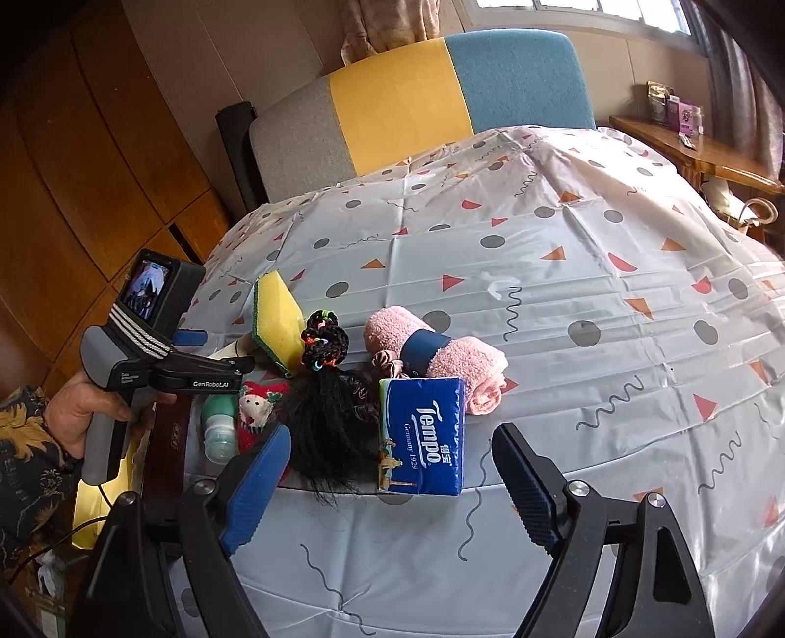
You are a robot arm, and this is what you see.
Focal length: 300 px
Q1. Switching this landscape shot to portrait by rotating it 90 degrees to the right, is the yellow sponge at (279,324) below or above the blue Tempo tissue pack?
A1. Above

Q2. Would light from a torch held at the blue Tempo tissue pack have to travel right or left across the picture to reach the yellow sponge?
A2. Left

